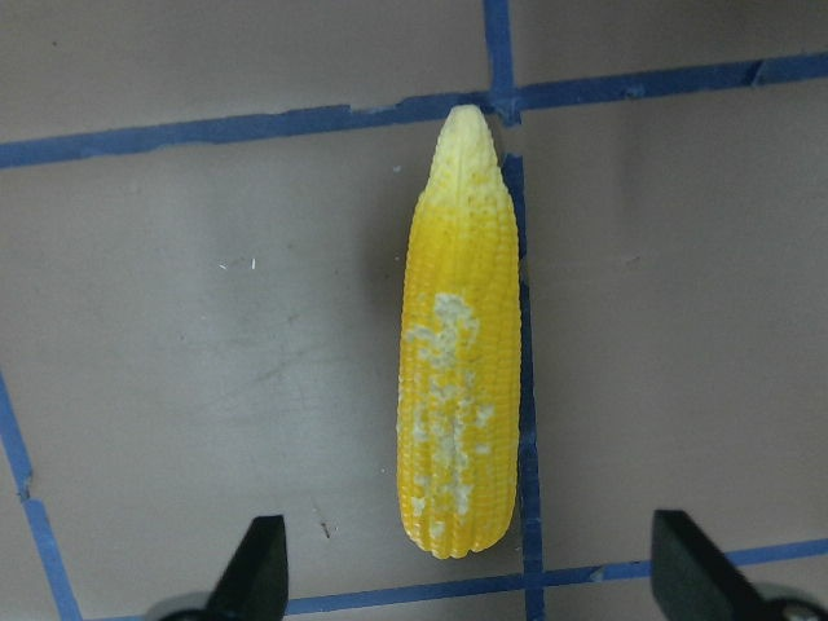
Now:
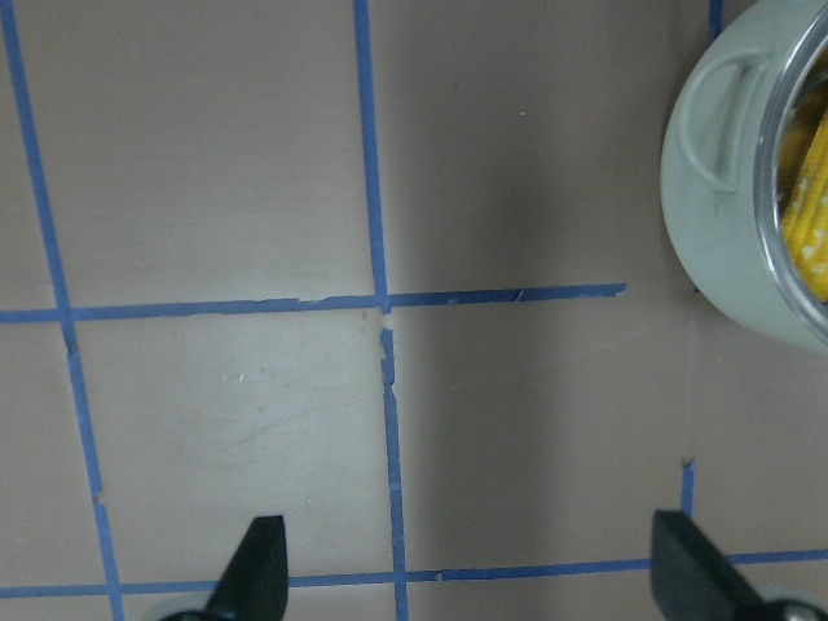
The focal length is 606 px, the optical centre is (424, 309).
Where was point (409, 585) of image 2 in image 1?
[548, 591]
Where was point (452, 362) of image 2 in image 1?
[630, 213]
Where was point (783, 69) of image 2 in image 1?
out of view
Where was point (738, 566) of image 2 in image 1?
out of view
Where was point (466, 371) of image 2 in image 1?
[654, 228]
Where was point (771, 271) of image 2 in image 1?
out of view
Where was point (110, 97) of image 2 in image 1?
out of view
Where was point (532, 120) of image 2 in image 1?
out of view
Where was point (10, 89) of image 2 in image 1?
out of view
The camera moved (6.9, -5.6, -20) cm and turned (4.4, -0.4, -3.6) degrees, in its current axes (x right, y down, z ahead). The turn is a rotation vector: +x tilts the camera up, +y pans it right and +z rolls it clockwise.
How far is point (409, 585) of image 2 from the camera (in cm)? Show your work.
Same point in image 1: (548, 591)
Lens distortion: small
Corrected for the turn = (548, 591) rotated by (-4.4, 0.4, 3.6) degrees = (537, 658)
Shift in x = 537 - 409 = 128 px
Pixels from centre = 537 - 424 = 113 px
Depth = (focal length * move right - pixels from centre * move ahead) / shift = (606 * 6.9 - 113 * (-20)) / 128 = (4181.4 - (-2260)) / 128 = 6441.4 / 128 = 50.3 cm
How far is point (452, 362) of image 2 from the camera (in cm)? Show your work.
Same point in image 1: (630, 213)
Lens distortion: small
Corrected for the turn = (630, 213) rotated by (-4.4, 0.4, 3.6) degrees = (637, 273)
Shift in x = 637 - 452 = 185 px
Pixels from centre = 637 - 424 = 213 px
Depth = (focal length * move right - pixels from centre * move ahead) / shift = (606 * 6.9 - 213 * (-20)) / 185 = (4181.4 - (-4260)) / 185 = 8441.4 / 185 = 45.6 cm
